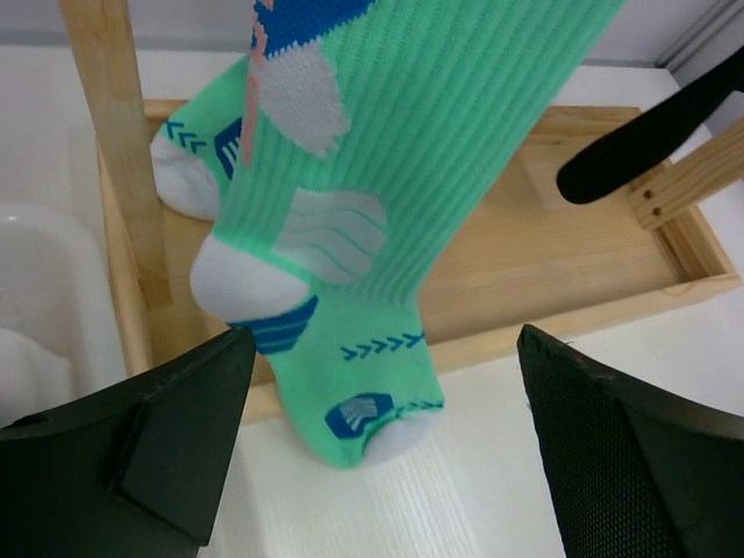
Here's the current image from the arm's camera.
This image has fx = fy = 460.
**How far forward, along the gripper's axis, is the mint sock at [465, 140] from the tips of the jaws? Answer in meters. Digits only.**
0.04

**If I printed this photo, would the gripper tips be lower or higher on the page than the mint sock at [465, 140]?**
lower

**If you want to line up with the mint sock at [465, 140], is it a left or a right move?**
right

